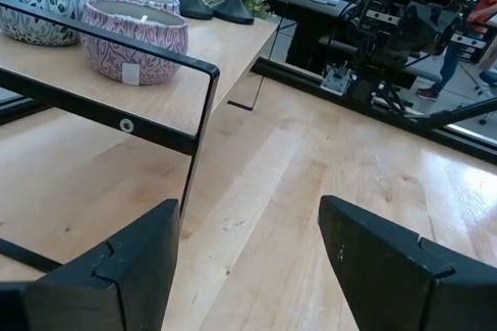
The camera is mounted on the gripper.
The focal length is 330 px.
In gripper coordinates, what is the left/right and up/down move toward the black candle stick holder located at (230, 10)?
0.7 centimeters to the right / 8.1 centimeters up
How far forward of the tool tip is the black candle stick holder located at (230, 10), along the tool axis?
approximately 36.4 centimeters
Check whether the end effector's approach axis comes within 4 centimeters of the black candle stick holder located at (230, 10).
no
